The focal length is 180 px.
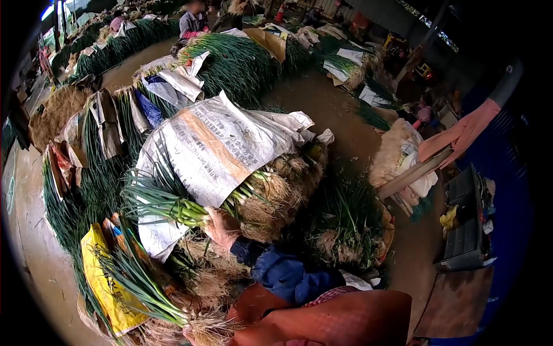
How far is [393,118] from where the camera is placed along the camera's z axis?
7.532 ft

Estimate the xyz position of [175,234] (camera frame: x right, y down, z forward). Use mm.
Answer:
(-364, 269, 556)

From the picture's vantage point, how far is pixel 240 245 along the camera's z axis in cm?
35.4

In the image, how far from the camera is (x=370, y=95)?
251.3 centimetres

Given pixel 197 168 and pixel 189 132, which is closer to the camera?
pixel 197 168

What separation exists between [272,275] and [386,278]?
159.5 cm

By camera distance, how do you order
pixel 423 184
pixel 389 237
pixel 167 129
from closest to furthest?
pixel 167 129 < pixel 423 184 < pixel 389 237

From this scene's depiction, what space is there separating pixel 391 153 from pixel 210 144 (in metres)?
1.70

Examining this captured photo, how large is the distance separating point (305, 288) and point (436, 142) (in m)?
1.46

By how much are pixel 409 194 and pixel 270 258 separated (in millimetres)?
1808

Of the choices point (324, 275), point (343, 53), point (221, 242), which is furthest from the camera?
point (343, 53)

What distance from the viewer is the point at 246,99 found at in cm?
169.7

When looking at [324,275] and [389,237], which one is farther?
[389,237]

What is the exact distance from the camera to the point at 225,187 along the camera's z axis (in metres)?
0.57

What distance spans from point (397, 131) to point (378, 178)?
0.77 m

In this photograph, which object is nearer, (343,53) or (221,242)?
(221,242)

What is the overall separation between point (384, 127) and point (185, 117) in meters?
2.63

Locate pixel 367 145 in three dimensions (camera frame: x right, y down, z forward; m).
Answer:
(1.185, -0.218, 1.957)

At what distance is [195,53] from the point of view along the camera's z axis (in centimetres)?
139.8

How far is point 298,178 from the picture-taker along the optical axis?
0.70 meters

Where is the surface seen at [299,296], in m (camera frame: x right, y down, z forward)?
(0.052, 0.249, 0.259)

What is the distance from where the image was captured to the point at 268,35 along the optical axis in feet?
6.22

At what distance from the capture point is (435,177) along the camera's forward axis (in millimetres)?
1190
